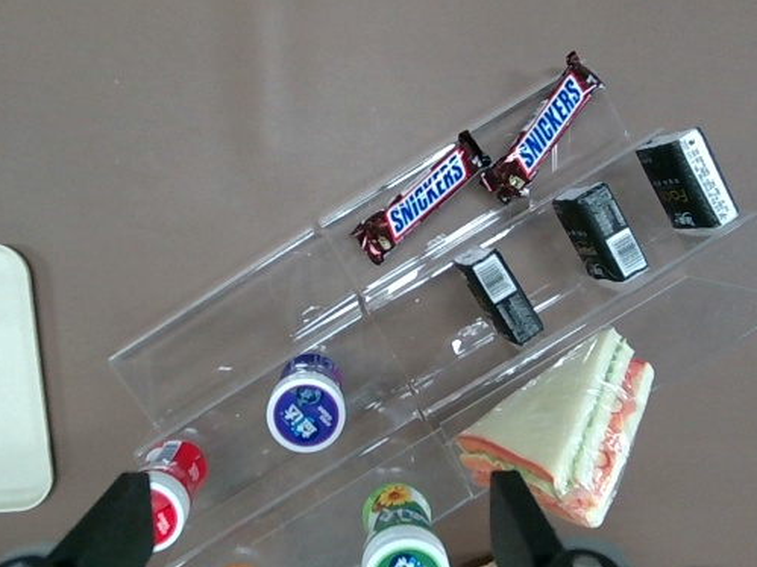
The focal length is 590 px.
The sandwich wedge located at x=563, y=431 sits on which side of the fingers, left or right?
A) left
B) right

B

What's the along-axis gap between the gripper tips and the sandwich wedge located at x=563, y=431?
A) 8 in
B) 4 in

A

